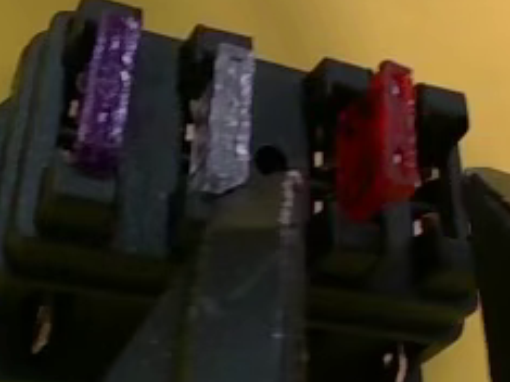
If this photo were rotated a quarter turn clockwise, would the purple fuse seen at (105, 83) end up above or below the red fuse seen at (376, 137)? Above
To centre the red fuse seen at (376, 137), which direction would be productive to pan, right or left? Right
